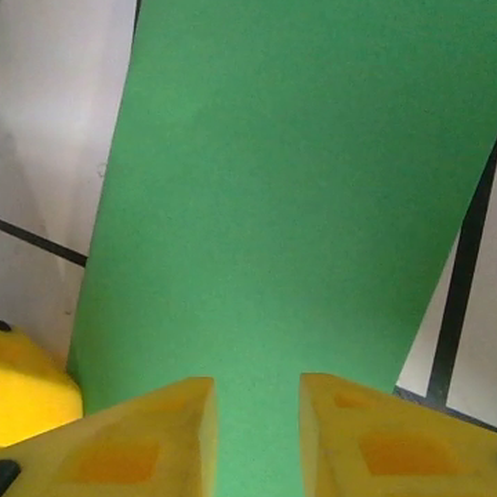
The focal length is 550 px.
**Question:** How long is a straight line from the fingertips to the green paper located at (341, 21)?
**Answer:** Estimated at 7.9 cm.

